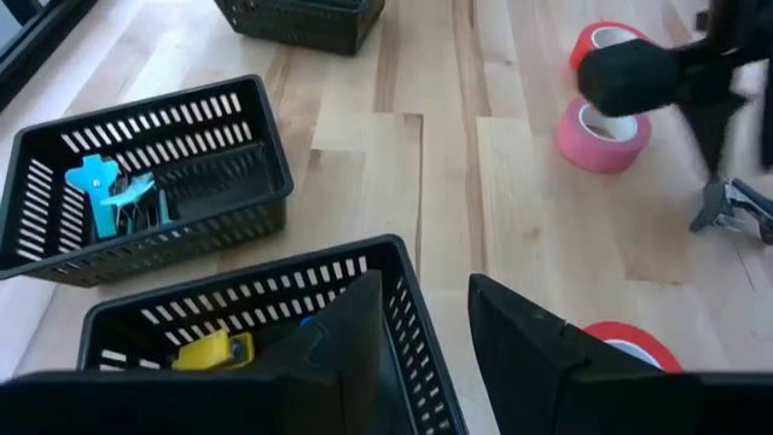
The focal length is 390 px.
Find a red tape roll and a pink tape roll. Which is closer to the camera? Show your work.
Red tape roll: pixel (619, 334), depth: about 21.0 cm
Pink tape roll: pixel (602, 143), depth: about 27.8 cm
Comparison: 21.0 < 27.8
Answer: red tape roll
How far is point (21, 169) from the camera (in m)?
0.232
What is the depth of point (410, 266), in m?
0.195
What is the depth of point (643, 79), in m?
0.212
